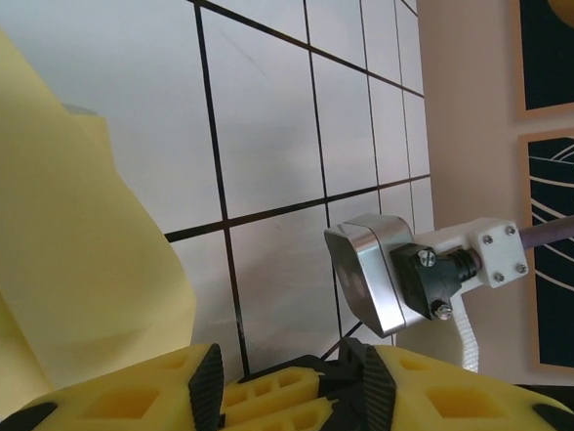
<question>What's the camera depth reading for pixel (202, 323)?</question>
<answer>6.5 in</answer>
<question>Compute the depth of pixel (162, 427) in camera coordinates.</question>
<answer>2.3 in</answer>
<question>pixel (479, 275) further than 3 in from cam
Write 1 for yes and 0 for no.</question>
<answer>1</answer>
<question>Which one is deeper in the image, pixel (22, 329) or pixel (153, 364)?</question>
<answer>pixel (22, 329)</answer>
<question>Which one is closer to the lens, pixel (452, 235) or pixel (538, 79), in this image?</question>
<answer>pixel (452, 235)</answer>
